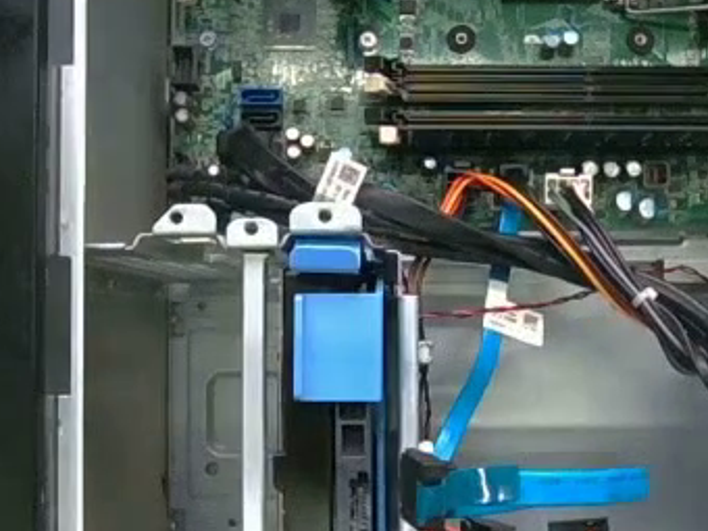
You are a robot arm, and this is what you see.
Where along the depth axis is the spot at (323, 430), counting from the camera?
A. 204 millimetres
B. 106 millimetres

A. 204 millimetres

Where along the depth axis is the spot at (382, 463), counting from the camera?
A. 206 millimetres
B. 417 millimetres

A. 206 millimetres

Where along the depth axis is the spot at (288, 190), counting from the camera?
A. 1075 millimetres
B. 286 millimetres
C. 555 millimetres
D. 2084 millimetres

B. 286 millimetres

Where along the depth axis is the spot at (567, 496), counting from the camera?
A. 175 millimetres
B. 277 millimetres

A. 175 millimetres

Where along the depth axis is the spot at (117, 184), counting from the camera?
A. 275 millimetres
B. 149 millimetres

A. 275 millimetres

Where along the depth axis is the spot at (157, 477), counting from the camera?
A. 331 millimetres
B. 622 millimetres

A. 331 millimetres

